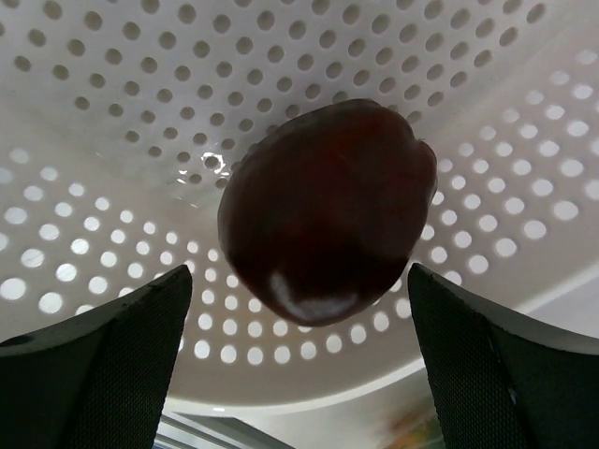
**Question:** Which is the more faraway one, the surface at <279, 65> or the surface at <285, 292>?
**Answer:** The surface at <279, 65>.

**Question:** How far away from the viewer does the surface at <455, 414> sit (centimeters)? Don't use digits.
**Answer:** Ten centimetres.

**Question:** Now determine: the surface at <519, 351> or the surface at <305, 405>, which is farther from the camera?
**Answer:** The surface at <305, 405>.

**Question:** At what distance from the camera does the surface at <186, 157> appear (centimeters)? Don't use digits.
**Answer:** Sixteen centimetres.

**Question:** Let me know the depth of the surface at <44, 108>. [centimeters] Don't use digits.
**Answer:** Fourteen centimetres.

**Question:** I want to know how far the surface at <186, 157> is from the surface at <44, 108>. [centimeters] Don't use digits.
**Answer:** Five centimetres.

**Question:** Can you estimate how far the surface at <305, 405> is from the surface at <279, 65> (centimeters)? Don't use digits.
**Answer:** Fourteen centimetres.

**Question:** What is the true 3D distance from the surface at <519, 351> to the surface at <285, 292> (centimeters)? Don't use digits.
**Answer:** Seven centimetres.

